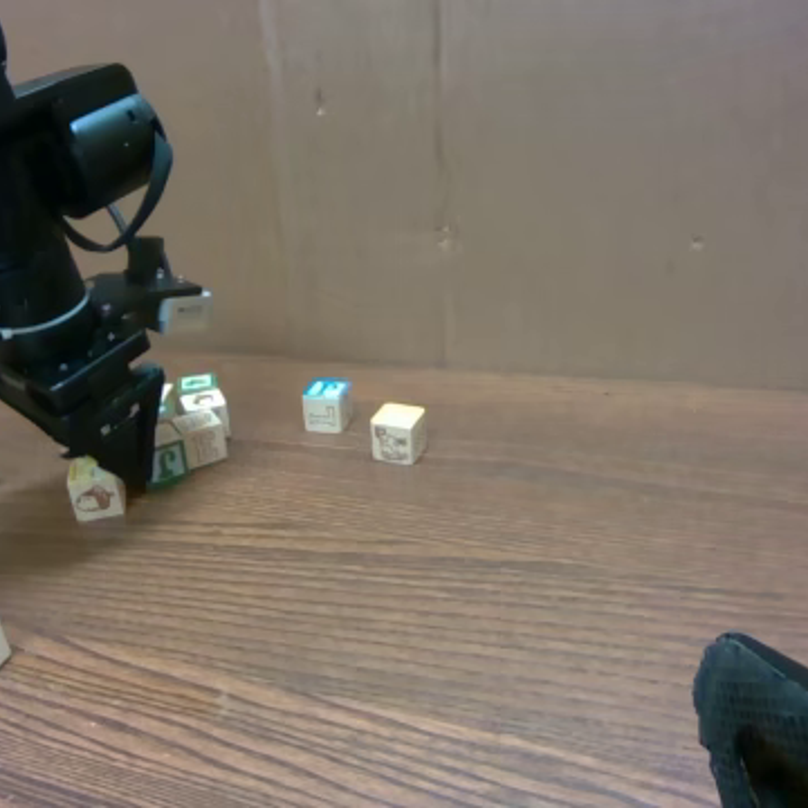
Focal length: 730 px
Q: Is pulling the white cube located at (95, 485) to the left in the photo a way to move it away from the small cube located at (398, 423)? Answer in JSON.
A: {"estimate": "yes"}
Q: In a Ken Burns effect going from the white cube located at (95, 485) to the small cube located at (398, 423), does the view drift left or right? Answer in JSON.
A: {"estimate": "right"}
